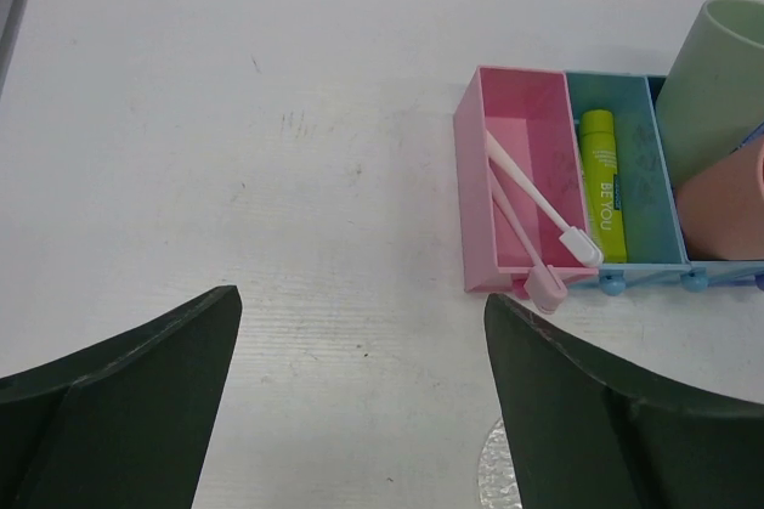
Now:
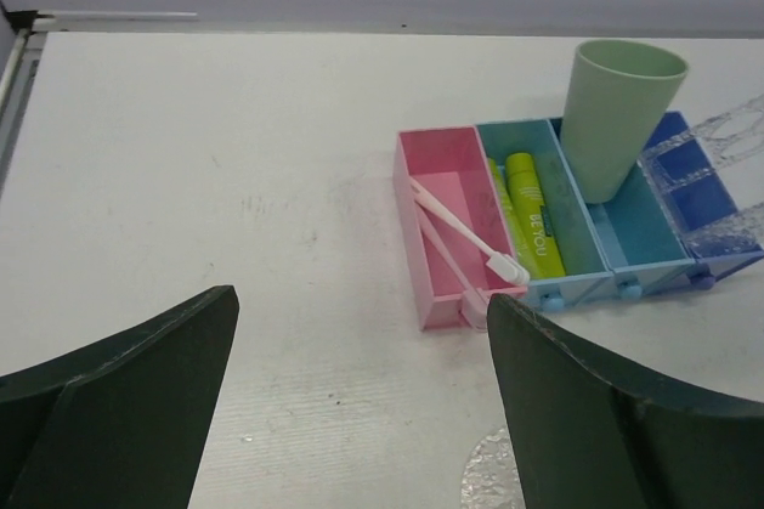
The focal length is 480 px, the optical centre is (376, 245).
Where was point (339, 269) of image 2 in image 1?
[383, 210]
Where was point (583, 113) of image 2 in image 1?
[693, 79]
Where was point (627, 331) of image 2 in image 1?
[674, 322]
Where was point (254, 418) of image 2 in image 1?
[277, 359]
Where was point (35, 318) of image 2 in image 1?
[47, 218]
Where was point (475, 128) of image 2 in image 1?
[564, 75]
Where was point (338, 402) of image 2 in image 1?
[365, 354]
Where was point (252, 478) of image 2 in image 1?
[269, 419]
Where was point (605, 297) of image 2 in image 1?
[662, 282]
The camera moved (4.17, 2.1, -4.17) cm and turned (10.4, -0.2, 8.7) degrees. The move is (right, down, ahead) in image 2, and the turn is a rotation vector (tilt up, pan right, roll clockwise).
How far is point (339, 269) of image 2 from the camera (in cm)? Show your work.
In image 1: (383, 210)
Lens distortion: small
Corrected for the turn = (383, 210) rotated by (-10.4, 0.2, -8.7) degrees = (386, 296)
Parallax in x = 386 - 339 = 47 px
Pixels from centre = 386 - 376 = 10 px
Depth = (focal length * move right - pixels from centre * move ahead) / parallax = (480 * 4.17 - 10 * (-4.17)) / 47 = (2001.6 - (-41.7)) / 47 = 2043.3 / 47 = 43.5 cm
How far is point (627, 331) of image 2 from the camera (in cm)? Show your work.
In image 1: (674, 322)
Lens distortion: small
Corrected for the turn = (674, 322) rotated by (-10.4, 0.2, -8.7) degrees = (703, 366)
Parallax in x = 703 - 627 = 76 px
Pixels from centre = 703 - 376 = 327 px
Depth = (focal length * move right - pixels from centre * move ahead) / parallax = (480 * 4.17 - 327 * (-4.17)) / 76 = (2001.6 - (-1363.59)) / 76 = 3365.19 / 76 = 44.3 cm
